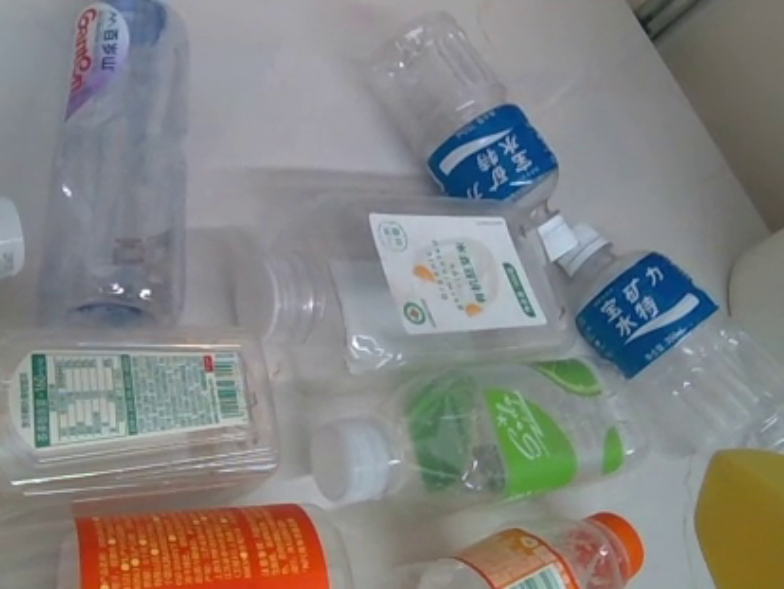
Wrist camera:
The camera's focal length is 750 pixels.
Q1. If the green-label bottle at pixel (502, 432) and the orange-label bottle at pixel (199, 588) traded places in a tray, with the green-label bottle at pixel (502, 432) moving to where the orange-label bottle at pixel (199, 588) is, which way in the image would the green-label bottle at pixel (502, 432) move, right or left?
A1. left

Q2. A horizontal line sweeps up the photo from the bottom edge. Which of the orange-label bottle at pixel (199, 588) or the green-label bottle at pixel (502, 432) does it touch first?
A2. the orange-label bottle

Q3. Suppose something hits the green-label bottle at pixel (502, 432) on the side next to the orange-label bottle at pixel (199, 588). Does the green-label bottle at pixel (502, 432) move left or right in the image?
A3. right

